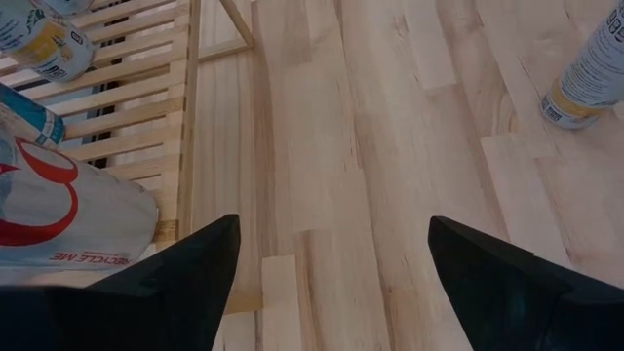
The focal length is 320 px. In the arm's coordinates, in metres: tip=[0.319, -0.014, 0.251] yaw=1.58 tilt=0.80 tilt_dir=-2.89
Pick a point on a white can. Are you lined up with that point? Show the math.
White can: at (79, 214)
Where the gripper would land if lowered vertically: (384, 292)
Gap right in the picture ≈ -0.141 m
Gap up in the picture ≈ 0.022 m
Picture right, in the arm's axes = (cos(yaw), sin(yaw)) = (cos(1.58), sin(1.58)) = (-0.009, 1.000)
Picture up, in the arm's axes = (-sin(yaw), cos(yaw)) = (-1.000, -0.009)
Move = gap right × picture right + gap up × picture up = -0.141 × (-0.009, 1.000) + 0.022 × (-1.000, -0.009) = (-0.021, -0.141) m
Target = tip + move = (0.319, -0.014) + (-0.021, -0.141) = (0.298, -0.155) m
Distance to move = √((-0.021)² + (-0.141)²) = 0.143 m
Lined up (within 0.02 m)? 0.143 ≥ 0.02, so no
